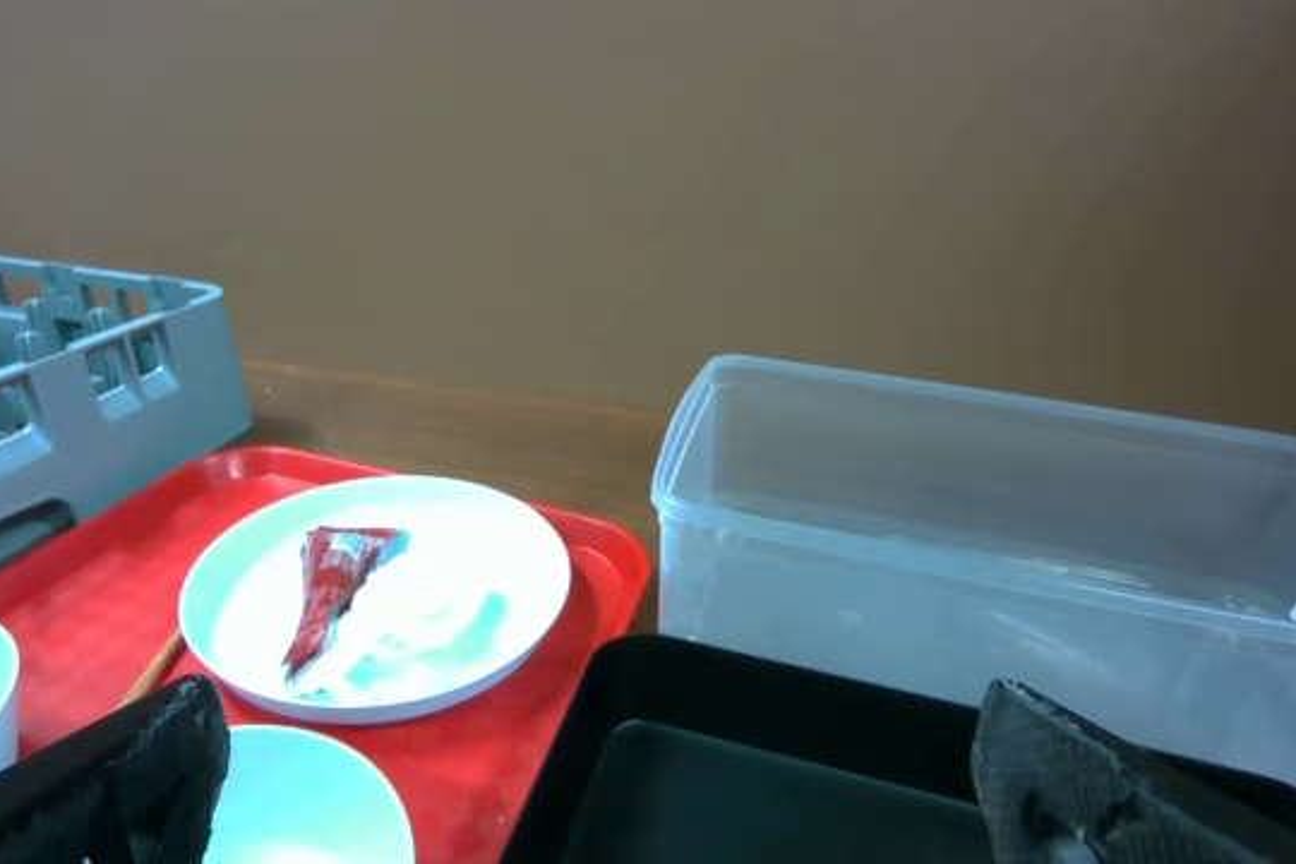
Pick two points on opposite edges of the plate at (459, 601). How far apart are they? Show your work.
True span ≈ 17.9 cm
Edges: (180, 622), (569, 579)
Span in the image = √((569 - 180)² + (622 - 579)²) = 391 px
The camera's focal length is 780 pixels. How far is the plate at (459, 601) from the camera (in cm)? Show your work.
Depth = focal length · true span / span in the image = 780 · 17.9 / 391 = 35.7 cm
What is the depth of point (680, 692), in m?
0.33
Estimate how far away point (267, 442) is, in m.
0.55
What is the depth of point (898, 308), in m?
0.56
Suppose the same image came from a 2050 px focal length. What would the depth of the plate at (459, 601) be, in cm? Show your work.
Depth = focal length · true span / span in the image = 2050 · 17.9 / 391 = 93.8 cm
